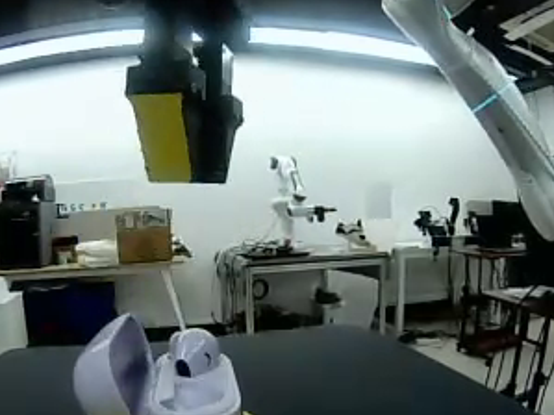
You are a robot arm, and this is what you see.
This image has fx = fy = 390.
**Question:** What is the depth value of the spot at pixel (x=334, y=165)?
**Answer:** The depth is 331 cm.

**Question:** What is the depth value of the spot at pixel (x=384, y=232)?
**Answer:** The depth is 281 cm.

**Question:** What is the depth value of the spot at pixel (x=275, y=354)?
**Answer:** The depth is 57 cm.

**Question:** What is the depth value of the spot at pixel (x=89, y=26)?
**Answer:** The depth is 248 cm.

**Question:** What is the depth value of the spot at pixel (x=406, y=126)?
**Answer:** The depth is 354 cm.

